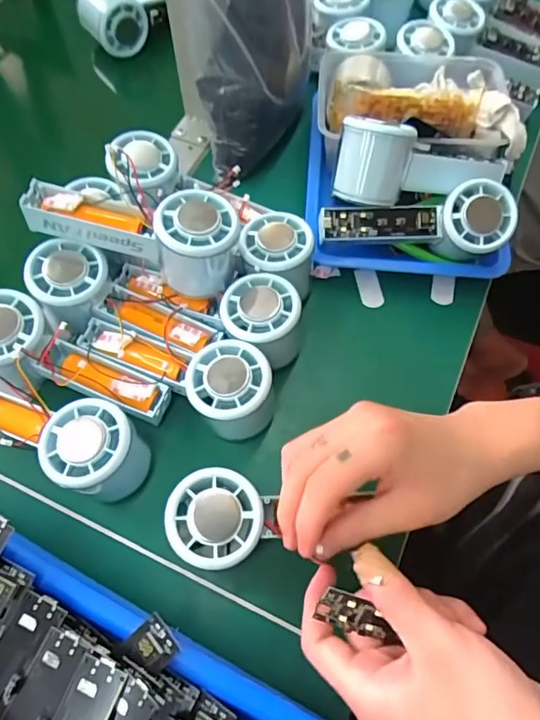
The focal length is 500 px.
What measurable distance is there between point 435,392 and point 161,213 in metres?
0.282

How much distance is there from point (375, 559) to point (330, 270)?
24.6 centimetres

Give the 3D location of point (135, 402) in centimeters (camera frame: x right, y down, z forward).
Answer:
(-9.7, 3.1, 35.7)

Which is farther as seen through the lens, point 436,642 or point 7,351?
point 7,351

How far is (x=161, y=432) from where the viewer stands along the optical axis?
375mm

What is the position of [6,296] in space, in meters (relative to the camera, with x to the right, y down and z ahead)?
(-0.187, -0.045, 0.354)

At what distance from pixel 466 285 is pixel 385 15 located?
0.320m

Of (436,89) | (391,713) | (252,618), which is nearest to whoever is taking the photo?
(391,713)

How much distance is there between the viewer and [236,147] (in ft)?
1.490

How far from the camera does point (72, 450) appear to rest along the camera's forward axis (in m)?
0.311

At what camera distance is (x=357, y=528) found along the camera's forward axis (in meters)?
0.267

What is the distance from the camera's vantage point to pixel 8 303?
353 mm

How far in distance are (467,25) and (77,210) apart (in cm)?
42.9

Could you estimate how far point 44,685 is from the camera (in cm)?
24.2

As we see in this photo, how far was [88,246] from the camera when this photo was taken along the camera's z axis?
37.3 centimetres

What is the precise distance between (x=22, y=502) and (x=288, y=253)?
0.264 meters

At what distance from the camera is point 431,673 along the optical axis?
23.1 centimetres

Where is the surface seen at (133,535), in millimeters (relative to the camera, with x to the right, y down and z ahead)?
(-95, 122, 346)

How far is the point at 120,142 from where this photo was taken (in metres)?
0.415

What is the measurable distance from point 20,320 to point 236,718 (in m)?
0.282

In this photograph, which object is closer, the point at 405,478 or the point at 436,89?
the point at 405,478

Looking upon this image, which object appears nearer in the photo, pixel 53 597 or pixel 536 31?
pixel 53 597

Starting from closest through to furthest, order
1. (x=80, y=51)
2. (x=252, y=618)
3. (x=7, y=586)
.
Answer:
(x=7, y=586) → (x=252, y=618) → (x=80, y=51)
